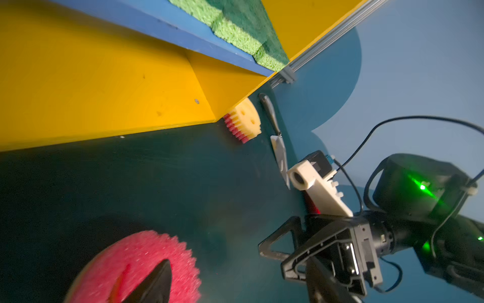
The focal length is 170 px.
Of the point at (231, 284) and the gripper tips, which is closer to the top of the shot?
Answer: The gripper tips
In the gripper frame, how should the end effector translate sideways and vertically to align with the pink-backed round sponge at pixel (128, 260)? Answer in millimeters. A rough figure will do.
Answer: Left: 83 mm; down: 30 mm
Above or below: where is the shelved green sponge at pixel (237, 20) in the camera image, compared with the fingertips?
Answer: Above
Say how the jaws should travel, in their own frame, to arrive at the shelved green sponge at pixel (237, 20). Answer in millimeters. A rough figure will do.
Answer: Right: 2 mm; up: 125 mm; forward: 112 mm
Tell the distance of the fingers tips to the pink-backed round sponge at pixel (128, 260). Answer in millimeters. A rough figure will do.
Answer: Roughly 92 mm
